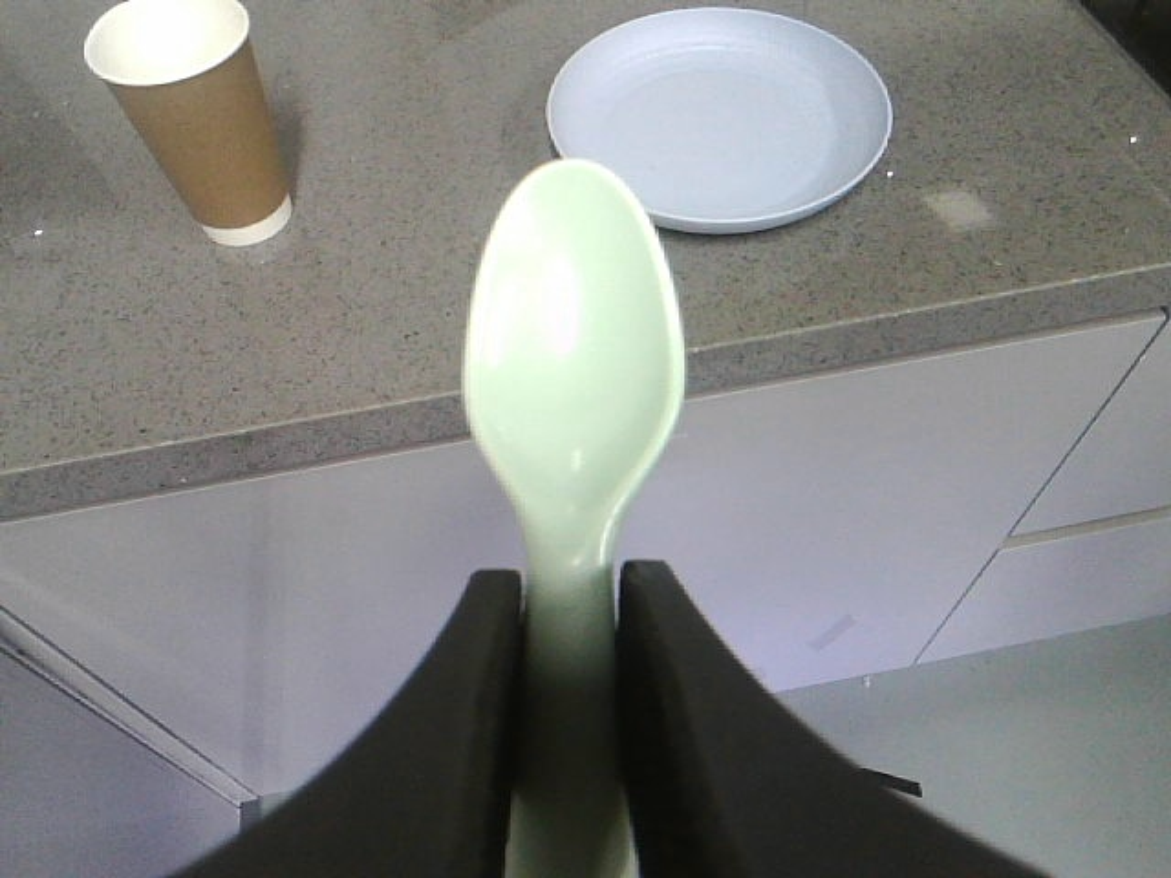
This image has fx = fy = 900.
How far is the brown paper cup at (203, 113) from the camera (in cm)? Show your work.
Real size ≈ 7.4 cm
Endpoints: (150, 150), (258, 77)
Size in pixels = sqrt((258 - 150)^2 + (150 - 77)^2) = 130 px
Depth = focal length * real size / size in pixels = 900 * 7.4 / 130 = 51.2 cm
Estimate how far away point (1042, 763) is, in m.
1.131
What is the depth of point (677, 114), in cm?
62.4
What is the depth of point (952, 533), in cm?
80.3
